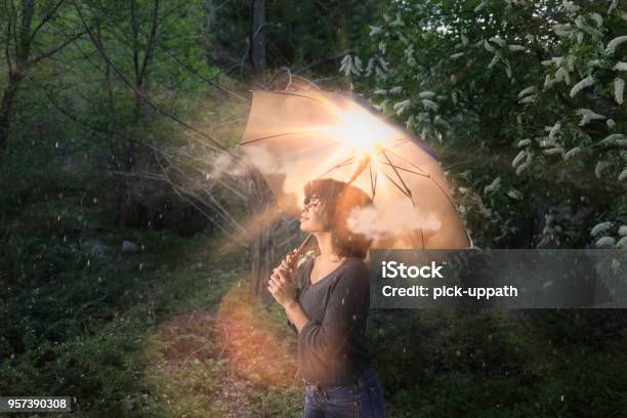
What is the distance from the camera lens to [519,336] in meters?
9.84

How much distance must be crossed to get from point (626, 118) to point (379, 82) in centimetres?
284

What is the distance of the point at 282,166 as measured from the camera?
444cm

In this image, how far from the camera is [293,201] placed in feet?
14.5

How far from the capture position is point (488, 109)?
6.83 meters

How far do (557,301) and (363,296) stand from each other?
7.85 m

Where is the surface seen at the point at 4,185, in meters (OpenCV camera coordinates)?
(-5.90, -0.44, 12.09)

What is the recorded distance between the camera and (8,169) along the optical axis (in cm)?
1191

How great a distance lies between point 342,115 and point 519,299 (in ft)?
24.8

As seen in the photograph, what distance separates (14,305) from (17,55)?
183 inches

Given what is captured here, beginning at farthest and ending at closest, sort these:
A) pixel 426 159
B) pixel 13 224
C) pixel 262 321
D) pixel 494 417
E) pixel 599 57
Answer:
pixel 13 224 > pixel 262 321 > pixel 494 417 > pixel 599 57 > pixel 426 159

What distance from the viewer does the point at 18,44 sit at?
463 inches

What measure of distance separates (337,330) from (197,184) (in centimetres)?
1056

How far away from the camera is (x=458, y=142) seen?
7000 mm

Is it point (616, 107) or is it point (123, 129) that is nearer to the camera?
point (616, 107)

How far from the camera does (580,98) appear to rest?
5.92m

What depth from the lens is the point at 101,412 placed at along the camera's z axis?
7230 millimetres

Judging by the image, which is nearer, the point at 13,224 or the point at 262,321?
the point at 262,321

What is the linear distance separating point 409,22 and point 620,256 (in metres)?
3.28

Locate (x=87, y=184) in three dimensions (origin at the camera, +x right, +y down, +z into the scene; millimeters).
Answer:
(-5255, -560, 14727)

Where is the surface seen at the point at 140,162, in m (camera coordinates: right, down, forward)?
(-4.28, -1.16, 15.69)

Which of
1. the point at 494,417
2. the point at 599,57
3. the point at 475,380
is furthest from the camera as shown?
the point at 475,380

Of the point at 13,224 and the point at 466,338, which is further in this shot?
the point at 13,224
